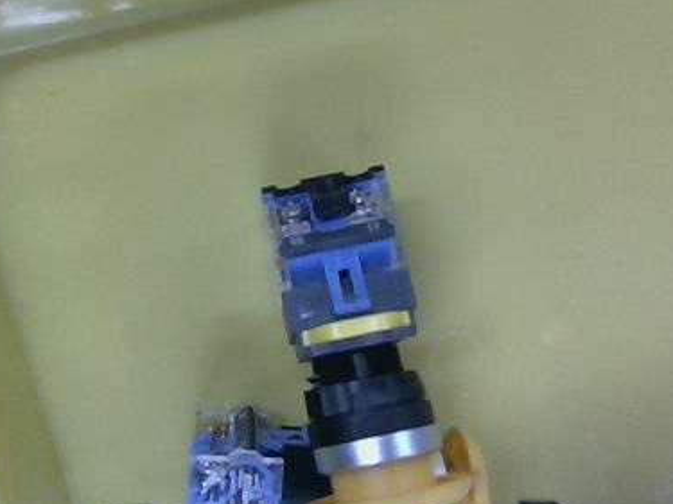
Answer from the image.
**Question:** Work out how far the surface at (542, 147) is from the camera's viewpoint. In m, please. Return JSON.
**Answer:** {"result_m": 0.230}

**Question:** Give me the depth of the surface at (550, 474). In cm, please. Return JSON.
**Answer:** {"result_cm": 25.3}

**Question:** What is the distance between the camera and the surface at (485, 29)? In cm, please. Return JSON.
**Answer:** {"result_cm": 22.0}

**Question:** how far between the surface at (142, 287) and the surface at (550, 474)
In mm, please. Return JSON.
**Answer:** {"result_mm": 131}

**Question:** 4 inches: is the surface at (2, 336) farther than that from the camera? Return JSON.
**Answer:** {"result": true}

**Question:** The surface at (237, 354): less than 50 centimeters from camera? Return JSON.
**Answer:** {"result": true}

